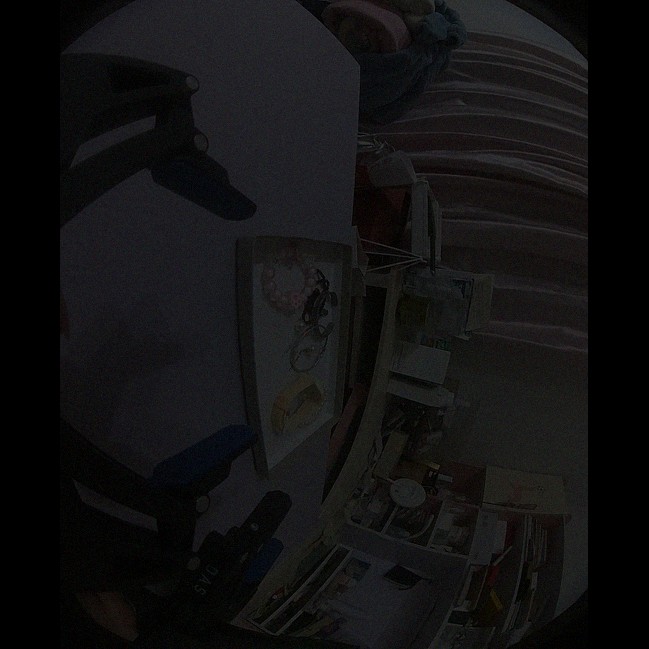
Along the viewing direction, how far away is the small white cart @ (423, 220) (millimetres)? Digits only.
551
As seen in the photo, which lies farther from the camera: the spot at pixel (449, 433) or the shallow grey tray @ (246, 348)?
spot at pixel (449, 433)
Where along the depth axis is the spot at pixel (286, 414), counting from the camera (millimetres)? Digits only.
322
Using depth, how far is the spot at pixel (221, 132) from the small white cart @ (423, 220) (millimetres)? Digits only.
525
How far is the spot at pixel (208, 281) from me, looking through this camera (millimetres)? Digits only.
200
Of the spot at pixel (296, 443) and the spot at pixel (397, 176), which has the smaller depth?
spot at pixel (296, 443)
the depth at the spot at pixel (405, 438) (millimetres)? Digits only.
901
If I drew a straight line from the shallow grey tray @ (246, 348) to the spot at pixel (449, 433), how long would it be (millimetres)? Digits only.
1126
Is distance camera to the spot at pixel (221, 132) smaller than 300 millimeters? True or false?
True
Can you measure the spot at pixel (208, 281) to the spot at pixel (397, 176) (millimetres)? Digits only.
538
